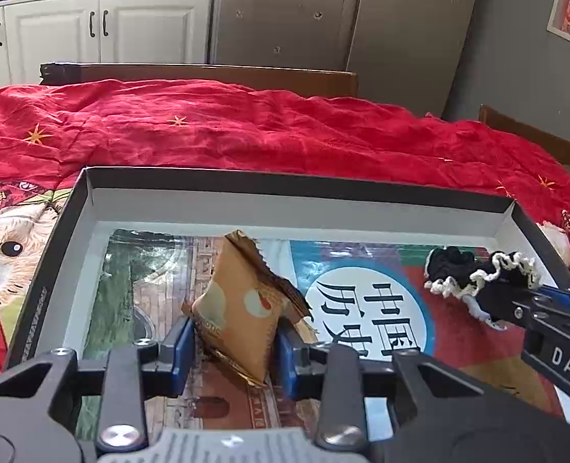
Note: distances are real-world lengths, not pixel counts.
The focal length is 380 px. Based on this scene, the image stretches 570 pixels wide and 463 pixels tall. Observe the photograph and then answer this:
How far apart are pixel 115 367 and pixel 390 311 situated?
0.158m

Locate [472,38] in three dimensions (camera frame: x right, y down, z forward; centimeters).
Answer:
(76.6, -75.3, 123.4)

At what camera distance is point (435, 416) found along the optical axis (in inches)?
2.51

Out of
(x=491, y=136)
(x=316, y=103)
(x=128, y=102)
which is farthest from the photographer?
(x=491, y=136)

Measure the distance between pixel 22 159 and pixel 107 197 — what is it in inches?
4.93

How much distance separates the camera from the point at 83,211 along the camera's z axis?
19.2cm

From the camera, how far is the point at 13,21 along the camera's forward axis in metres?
1.107

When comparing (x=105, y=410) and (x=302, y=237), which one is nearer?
(x=105, y=410)

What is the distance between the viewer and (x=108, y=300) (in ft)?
0.565

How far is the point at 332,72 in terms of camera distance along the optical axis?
50.7 cm

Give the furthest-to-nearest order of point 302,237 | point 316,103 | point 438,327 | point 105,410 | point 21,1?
point 21,1 > point 316,103 > point 302,237 > point 438,327 > point 105,410

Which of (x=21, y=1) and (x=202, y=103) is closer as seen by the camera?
(x=202, y=103)

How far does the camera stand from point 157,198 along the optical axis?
0.214m

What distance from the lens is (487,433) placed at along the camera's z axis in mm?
56

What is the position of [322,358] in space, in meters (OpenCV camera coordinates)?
(0.011, 0.037, 0.107)

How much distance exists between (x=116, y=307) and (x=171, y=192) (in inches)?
3.03

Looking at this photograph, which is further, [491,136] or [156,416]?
[491,136]

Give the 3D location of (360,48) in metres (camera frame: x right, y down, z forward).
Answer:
(0.274, -0.619, 1.179)

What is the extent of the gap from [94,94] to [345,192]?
0.957ft

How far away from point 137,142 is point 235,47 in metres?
0.970

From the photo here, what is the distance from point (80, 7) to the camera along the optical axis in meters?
1.170

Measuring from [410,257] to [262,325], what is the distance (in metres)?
0.137

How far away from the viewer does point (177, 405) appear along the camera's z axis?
5.62 inches
